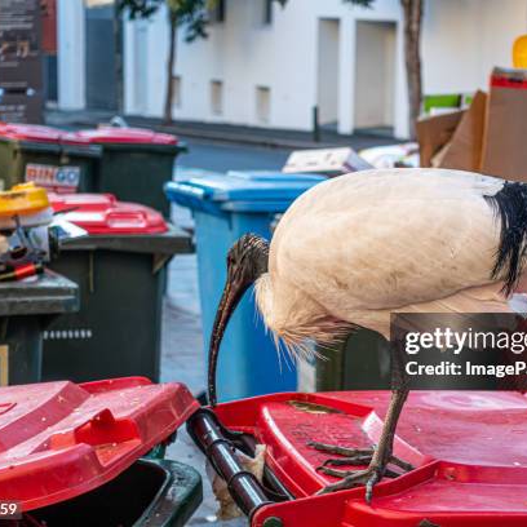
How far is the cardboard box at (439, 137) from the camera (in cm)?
691.4
